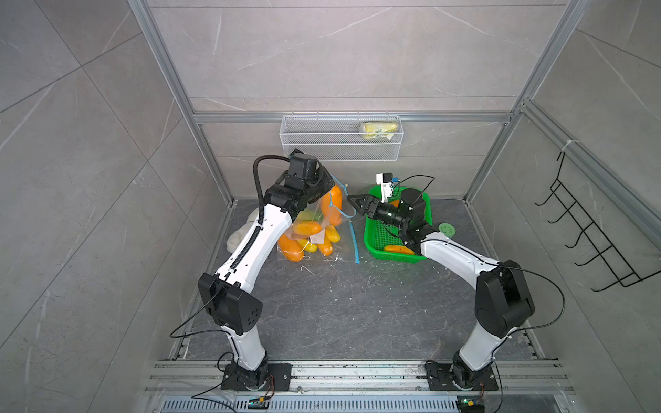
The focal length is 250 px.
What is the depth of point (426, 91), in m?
0.88
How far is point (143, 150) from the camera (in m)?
0.72
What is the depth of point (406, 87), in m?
0.87
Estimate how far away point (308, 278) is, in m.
0.96
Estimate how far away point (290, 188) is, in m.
0.60
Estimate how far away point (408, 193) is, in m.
0.67
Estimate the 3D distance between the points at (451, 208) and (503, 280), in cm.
73.1
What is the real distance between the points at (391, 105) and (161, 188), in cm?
83.2
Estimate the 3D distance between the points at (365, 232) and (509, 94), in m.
0.71
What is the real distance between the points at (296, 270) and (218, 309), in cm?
49.8
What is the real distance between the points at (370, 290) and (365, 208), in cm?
36.9
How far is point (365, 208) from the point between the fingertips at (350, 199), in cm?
9.7
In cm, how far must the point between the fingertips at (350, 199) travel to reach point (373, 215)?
10.8
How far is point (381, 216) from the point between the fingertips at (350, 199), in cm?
12.2
